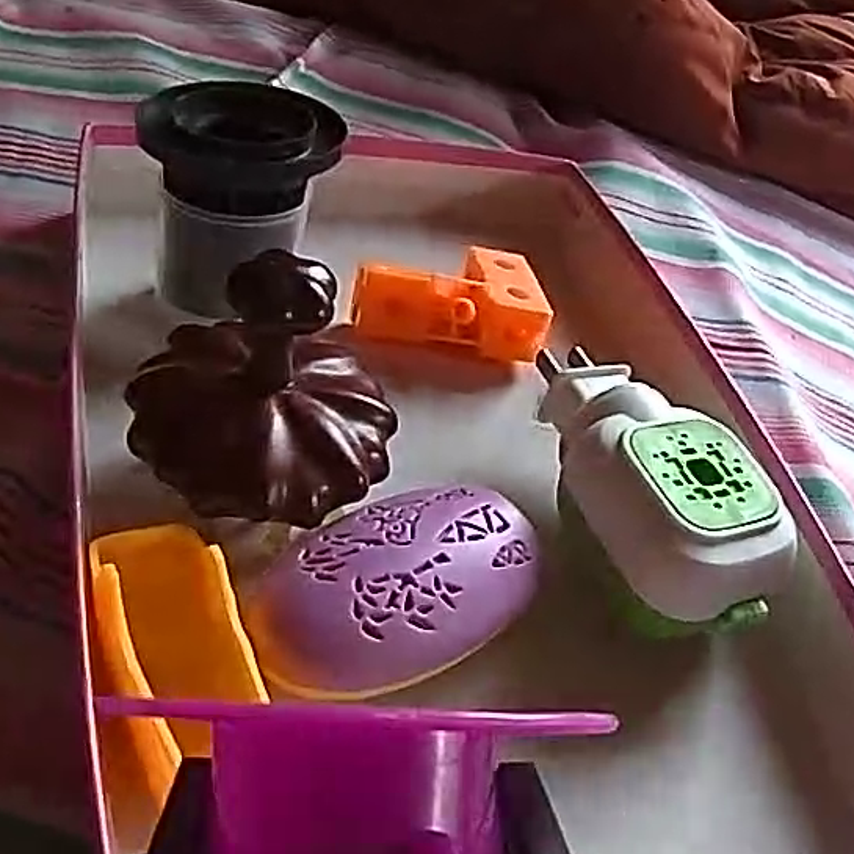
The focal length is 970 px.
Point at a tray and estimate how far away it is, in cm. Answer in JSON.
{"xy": [773, 793], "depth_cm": 21.7}
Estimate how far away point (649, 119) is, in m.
0.446
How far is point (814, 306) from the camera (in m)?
0.398
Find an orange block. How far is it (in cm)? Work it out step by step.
Location: (495, 304)
Edge pixels: (355, 278), (552, 316)
Span in the image = √((552 − 355)² + (316 − 278)²) = 201 px
Physical span ≈ 6.2 cm
Distance from the camera = focal length × physical span / span in the image = 970 × 6.2 / 201 = 29.9 cm
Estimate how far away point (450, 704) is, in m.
0.216
